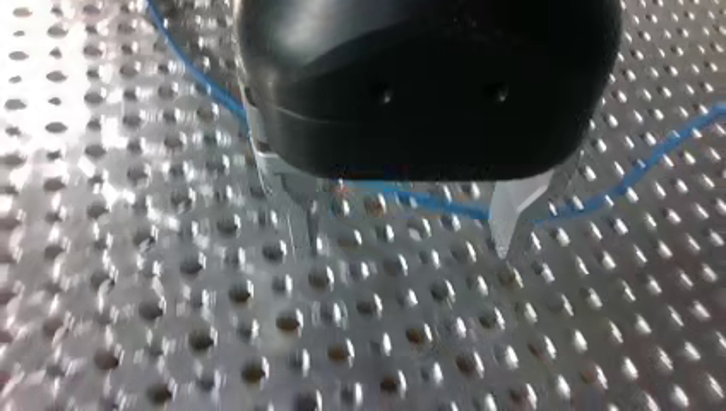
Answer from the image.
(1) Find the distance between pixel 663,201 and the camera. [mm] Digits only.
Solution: 310
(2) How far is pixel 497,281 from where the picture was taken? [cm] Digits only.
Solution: 27
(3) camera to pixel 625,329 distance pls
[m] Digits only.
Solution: 0.26
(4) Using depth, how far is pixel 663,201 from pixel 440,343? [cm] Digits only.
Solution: 17
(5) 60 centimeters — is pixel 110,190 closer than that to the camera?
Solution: Yes.
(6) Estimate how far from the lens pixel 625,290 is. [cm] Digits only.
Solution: 27
